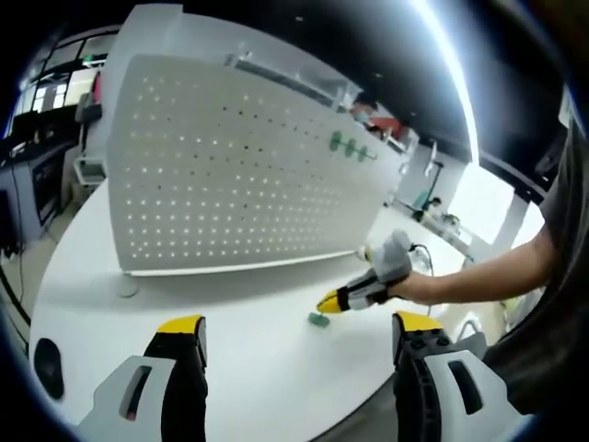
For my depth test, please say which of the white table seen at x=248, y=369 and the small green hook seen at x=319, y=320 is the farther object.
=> The small green hook, by depth.
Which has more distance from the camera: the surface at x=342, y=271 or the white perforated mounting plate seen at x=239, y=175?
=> I'd go with the surface at x=342, y=271.
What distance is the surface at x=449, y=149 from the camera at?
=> The camera is 143.5 in from the surface at x=449, y=149.
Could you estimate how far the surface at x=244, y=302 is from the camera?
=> Its depth is about 13.3 in.
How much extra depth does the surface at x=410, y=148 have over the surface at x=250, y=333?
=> Approximately 153.5 in.
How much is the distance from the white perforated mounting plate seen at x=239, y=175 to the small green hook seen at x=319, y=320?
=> 12.1 in or so.
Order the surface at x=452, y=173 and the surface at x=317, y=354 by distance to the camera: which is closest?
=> Closer: the surface at x=317, y=354
